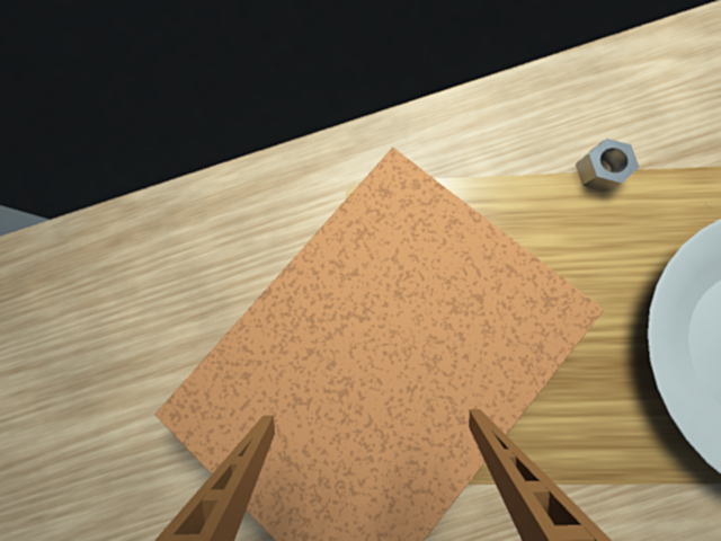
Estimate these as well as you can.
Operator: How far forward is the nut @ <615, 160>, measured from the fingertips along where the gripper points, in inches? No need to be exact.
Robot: 6 inches
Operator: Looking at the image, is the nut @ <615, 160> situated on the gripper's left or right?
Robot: right
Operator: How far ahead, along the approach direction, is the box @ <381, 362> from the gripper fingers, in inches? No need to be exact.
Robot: 3 inches
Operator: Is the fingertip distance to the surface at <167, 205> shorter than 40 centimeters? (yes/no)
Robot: yes
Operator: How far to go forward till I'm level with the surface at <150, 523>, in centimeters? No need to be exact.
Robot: 9 centimeters
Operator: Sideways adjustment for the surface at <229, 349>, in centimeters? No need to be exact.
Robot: 9 centimeters to the left
